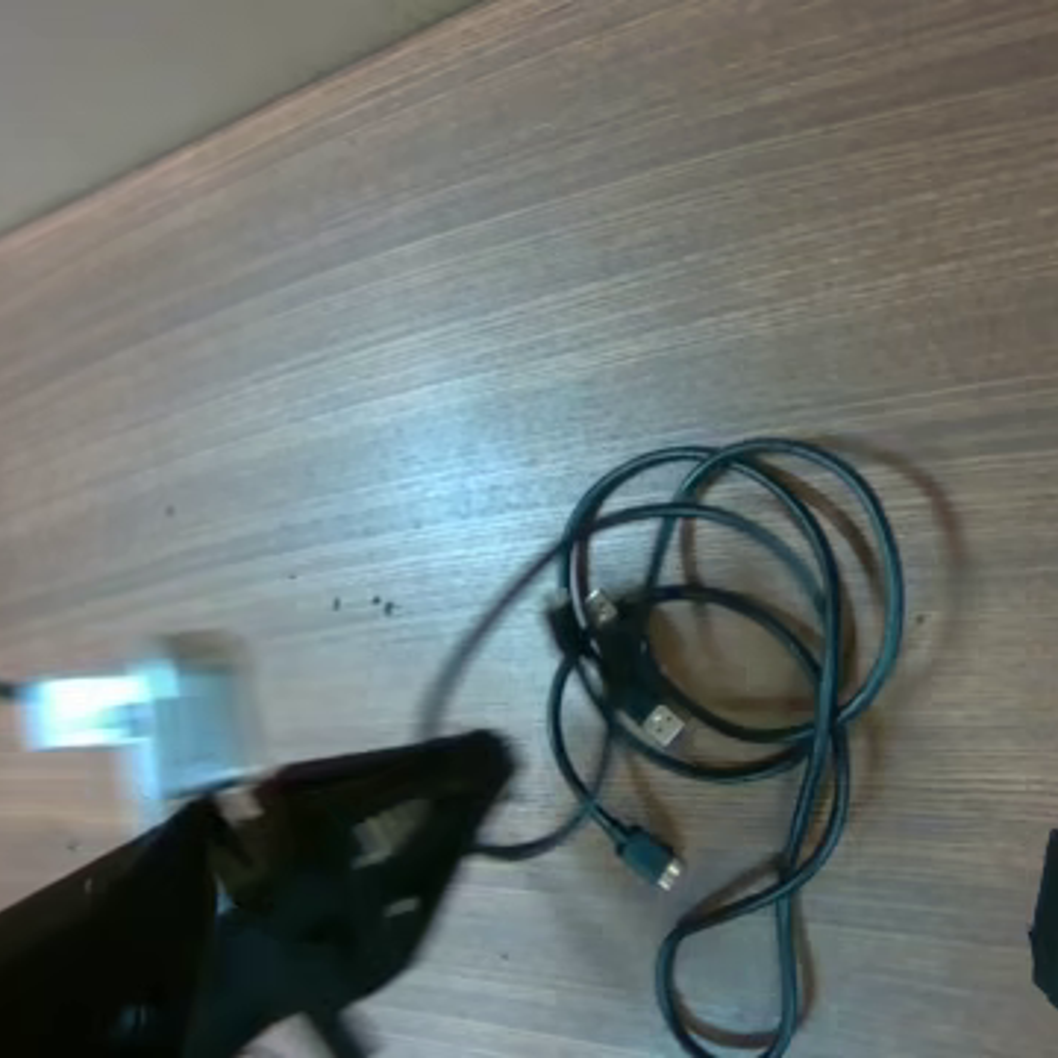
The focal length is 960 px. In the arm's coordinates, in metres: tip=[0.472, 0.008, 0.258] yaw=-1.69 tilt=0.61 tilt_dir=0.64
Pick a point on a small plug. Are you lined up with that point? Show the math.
Small plug: pixel (645, 853)
Where the gripper would land, going straight down: (970, 627)
Offset right in the image ≈ -0.127 m
Offset up in the image ≈ -0.101 m
Image right, in the arm's axes = (cos(yaw), sin(yaw)) = (cos(-1.69), sin(-1.69)) = (-0.119, -0.993)
Image up, in the arm's axes = (-sin(yaw), cos(yaw)) = (0.993, -0.119)
Move = offset right × image right + offset up × image up = -0.127 × (-0.119, -0.993) + (-0.101) × (0.993, -0.119) = (-0.085, 0.138) m
Target = tip + move = (0.472, 0.008) + (-0.085, 0.138) = (0.387, 0.146) m
Distance to move = √((-0.085)² + 0.138²) = 0.162 m
Lined up (within 0.02 m)? 0.162 ≥ 0.02, so no
